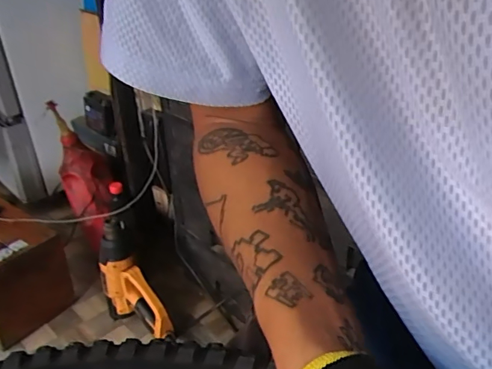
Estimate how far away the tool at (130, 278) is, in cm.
104.6
